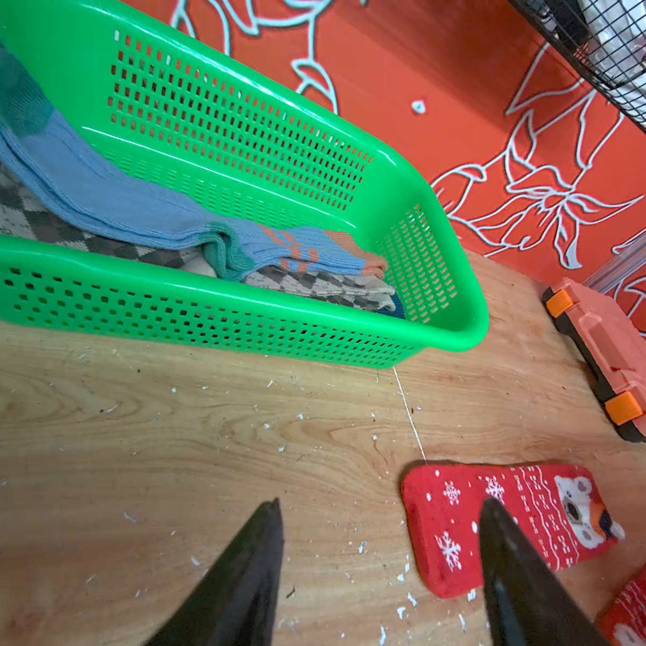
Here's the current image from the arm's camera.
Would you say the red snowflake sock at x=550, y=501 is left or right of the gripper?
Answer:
Right
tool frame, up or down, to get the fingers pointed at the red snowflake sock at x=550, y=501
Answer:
Down
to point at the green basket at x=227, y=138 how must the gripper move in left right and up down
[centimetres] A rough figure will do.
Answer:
Left 14 centimetres, up 7 centimetres
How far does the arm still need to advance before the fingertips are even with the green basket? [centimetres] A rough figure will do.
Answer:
32 centimetres
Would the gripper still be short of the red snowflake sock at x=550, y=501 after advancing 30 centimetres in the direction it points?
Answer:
No
